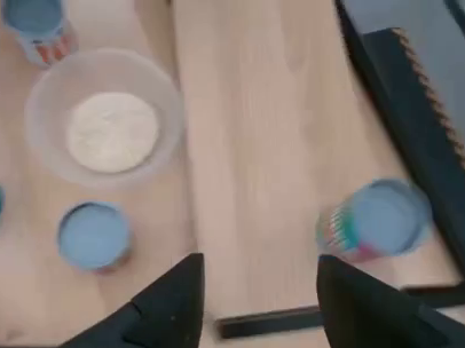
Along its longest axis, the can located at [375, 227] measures 10.2 cm.
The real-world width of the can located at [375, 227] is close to 5.7 cm.
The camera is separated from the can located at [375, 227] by 29.9 cm.
